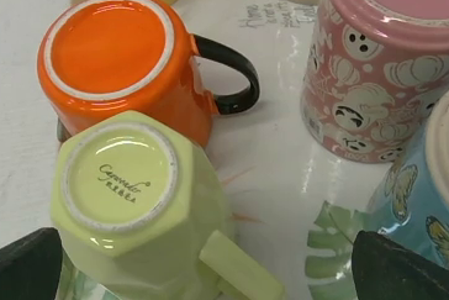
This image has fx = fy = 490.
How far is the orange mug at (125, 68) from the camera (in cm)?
27.2
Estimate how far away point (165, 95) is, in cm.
24.7
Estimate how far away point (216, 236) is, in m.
0.210
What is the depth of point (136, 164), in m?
0.196
